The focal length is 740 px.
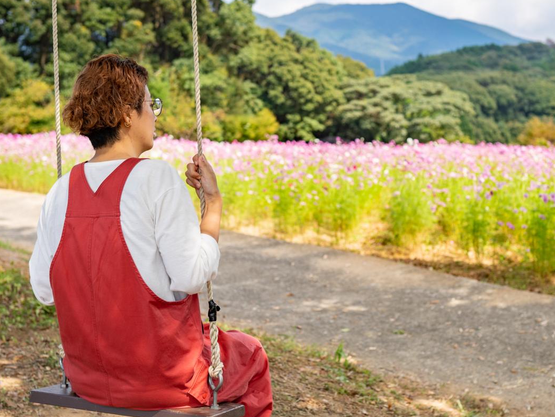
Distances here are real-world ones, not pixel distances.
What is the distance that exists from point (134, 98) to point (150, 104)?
0.29 feet

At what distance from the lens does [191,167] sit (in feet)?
8.49

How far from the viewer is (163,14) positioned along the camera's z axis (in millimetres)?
37031

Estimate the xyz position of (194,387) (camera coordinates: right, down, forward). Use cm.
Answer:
(-27, 59, 247)

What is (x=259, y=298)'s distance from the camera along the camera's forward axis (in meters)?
6.95

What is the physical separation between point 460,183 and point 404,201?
0.70m

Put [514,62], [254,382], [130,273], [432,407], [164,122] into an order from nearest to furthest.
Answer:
[130,273], [254,382], [432,407], [164,122], [514,62]

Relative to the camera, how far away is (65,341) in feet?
8.26

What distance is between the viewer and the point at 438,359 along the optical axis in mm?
5347

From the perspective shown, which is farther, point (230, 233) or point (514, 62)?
point (514, 62)

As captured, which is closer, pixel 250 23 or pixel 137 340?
pixel 137 340

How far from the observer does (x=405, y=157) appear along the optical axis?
9961 mm

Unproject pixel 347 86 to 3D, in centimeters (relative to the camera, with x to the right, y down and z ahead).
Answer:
(367, -640, 3874)

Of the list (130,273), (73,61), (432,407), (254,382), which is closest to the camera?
(130,273)

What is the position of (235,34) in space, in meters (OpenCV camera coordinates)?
(-2.10, -8.82, 37.74)

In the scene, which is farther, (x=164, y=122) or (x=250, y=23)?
(x=250, y=23)

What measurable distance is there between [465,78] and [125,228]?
52569 mm

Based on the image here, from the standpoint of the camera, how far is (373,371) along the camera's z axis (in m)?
5.06

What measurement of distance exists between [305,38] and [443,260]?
33541 millimetres

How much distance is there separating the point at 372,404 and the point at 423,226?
4530 millimetres

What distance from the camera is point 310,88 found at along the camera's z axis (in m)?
36.6

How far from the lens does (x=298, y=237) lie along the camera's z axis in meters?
9.65

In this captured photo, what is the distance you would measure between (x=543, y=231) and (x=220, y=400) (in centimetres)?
556
